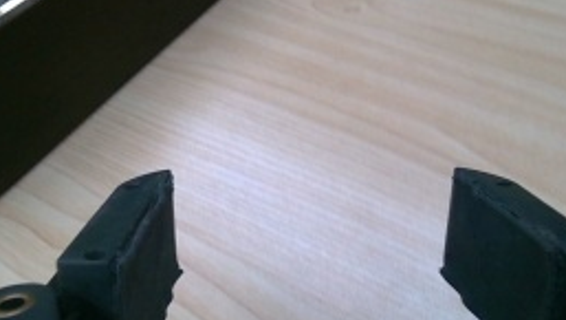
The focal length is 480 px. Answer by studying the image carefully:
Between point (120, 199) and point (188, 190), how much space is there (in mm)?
116

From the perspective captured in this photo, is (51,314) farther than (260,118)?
No

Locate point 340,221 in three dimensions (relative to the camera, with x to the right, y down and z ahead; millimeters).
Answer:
(22, 24, 188)

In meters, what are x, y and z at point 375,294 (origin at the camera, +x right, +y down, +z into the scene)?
(0.033, 0.048, 0.170)

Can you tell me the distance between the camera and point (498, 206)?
0.273 ft

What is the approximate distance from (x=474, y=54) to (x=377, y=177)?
91 millimetres

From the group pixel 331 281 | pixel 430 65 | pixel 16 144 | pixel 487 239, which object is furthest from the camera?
pixel 430 65

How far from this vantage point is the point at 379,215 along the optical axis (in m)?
0.189

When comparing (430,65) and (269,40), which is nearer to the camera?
(430,65)

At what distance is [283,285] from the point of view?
0.571 ft

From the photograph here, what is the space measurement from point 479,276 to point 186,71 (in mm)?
194

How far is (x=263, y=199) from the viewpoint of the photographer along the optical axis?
0.646 ft

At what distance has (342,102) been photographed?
0.745 feet

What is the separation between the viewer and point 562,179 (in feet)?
0.633

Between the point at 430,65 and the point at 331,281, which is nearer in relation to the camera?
the point at 331,281

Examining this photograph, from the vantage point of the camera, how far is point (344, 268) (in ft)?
0.580

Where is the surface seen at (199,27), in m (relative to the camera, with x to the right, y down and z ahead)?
(-0.047, -0.075, 0.271)

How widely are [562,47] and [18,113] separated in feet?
0.834

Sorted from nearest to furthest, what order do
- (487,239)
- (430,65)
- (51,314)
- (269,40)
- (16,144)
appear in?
(51,314), (487,239), (16,144), (430,65), (269,40)

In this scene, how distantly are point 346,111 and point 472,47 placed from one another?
76 millimetres

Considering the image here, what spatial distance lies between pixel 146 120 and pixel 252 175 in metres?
0.064

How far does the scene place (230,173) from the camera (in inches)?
8.13

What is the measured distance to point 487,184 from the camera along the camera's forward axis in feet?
0.300
